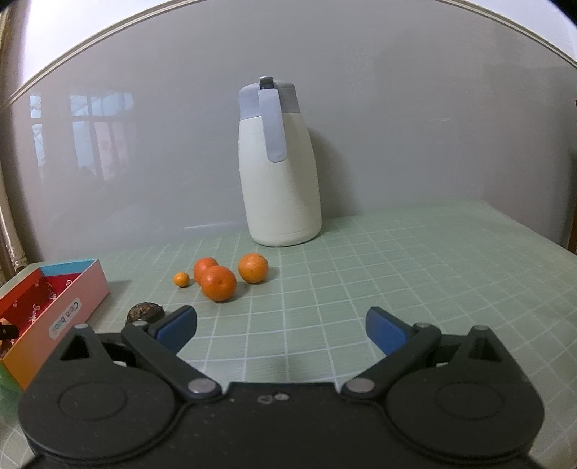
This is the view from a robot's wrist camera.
Query: the spot at (153,170) further than 0.2 m from cam
Result: yes
Query: Depth reading at the spot at (263,166)? Tell me briefly.
Result: Depth: 0.382 m.
Query: What depth does the camera see the spot at (70,135) at? Tell me briefly.
Result: Looks like 0.461 m.
Query: Please give distance of the spot at (128,209) from the spot at (153,170). Tell me briefly.
Result: Approximately 0.112 m.
Query: Need depth of the spot at (117,223) from the camera. Answer in a sentence.
Result: It's about 0.543 m away.
Query: Let me know whether the spot at (128,209) is farther from the camera than 1.3 m.
Result: no
Query: Estimate the distance from the camera to the spot at (261,83). Answer in a sentence.
Result: The spot at (261,83) sits about 0.337 m away.
